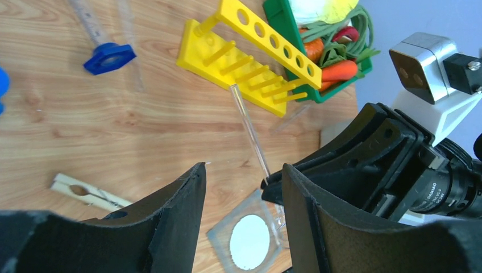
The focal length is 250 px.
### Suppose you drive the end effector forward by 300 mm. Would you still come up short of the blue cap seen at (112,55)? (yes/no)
no

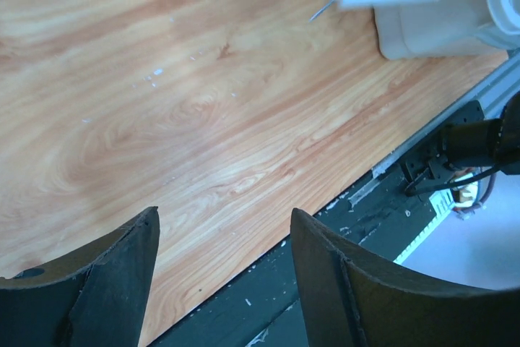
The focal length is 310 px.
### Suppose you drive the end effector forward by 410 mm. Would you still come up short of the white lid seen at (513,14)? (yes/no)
no

